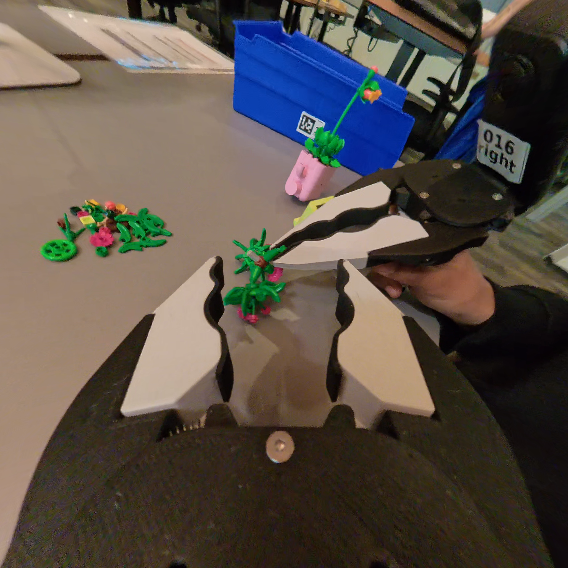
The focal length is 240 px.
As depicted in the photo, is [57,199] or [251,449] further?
[57,199]

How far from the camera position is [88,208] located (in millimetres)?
193

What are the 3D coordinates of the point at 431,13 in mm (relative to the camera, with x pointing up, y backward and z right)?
(1162, -1023, 632)

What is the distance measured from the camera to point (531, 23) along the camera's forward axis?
101 millimetres

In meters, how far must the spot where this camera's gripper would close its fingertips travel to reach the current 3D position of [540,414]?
0.211

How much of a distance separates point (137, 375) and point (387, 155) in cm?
43.7

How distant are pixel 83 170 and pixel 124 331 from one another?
0.567ft

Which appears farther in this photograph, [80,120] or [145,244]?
[80,120]

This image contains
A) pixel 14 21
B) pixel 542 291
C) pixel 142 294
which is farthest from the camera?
pixel 14 21

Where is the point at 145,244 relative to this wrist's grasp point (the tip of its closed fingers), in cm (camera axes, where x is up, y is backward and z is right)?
(1.8, -4.0, -11.2)

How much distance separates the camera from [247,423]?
0.483 ft

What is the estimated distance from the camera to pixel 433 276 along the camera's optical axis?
185mm

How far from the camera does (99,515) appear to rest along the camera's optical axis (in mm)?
41

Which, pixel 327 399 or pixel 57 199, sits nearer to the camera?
pixel 327 399

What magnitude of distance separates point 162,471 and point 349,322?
7.3cm

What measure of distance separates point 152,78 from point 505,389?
59.0 cm

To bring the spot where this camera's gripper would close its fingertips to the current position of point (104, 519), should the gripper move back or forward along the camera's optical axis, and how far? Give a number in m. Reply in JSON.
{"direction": "back", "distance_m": 0.112}

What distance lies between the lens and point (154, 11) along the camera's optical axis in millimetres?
2392

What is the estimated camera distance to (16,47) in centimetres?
29.3

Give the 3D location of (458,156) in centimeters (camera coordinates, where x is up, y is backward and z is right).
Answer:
(76.2, -141.9, 104.2)

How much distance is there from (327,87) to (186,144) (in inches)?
8.45

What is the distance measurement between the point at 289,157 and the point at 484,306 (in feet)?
1.043

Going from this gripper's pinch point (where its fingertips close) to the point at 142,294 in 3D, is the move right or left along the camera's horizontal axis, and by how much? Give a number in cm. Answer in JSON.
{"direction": "left", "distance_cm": 10.2}

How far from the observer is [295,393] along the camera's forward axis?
0.167 meters

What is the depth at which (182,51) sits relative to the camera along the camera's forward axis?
1.574ft

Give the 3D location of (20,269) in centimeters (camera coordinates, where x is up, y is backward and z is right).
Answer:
(0.9, -15.5, -17.2)

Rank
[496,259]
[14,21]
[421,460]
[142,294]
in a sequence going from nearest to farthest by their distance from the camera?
[421,460] → [142,294] → [14,21] → [496,259]
